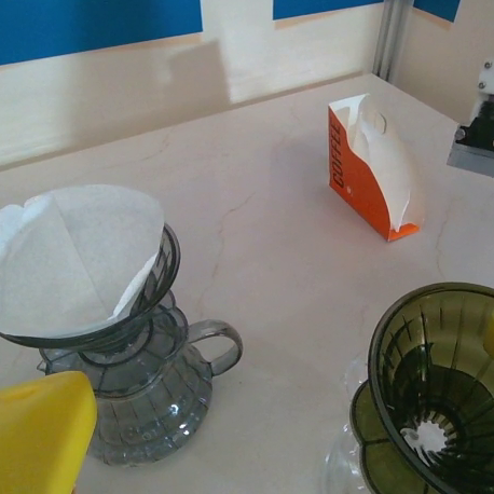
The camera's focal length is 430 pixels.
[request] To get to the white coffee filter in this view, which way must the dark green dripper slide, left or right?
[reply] Left.
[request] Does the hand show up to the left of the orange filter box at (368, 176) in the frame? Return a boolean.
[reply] True
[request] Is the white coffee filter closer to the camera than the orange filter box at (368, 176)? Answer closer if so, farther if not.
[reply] Closer.
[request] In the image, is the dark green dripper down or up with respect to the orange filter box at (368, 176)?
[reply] Down.
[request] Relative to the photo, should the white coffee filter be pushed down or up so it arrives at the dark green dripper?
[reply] Down.
